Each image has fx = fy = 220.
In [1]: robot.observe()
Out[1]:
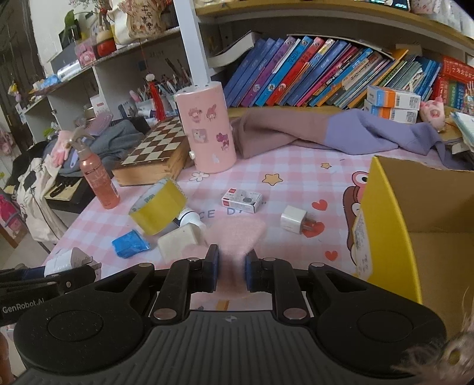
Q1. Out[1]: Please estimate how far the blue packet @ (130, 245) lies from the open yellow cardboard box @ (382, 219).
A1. 309 mm.

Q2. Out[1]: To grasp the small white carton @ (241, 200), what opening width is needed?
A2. 33 mm.

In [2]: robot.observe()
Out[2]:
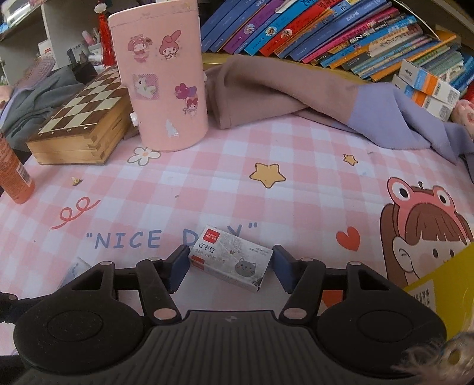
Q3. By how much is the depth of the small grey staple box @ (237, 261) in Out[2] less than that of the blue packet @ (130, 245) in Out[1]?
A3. 146 mm.

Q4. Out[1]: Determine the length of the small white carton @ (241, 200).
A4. 61 mm.

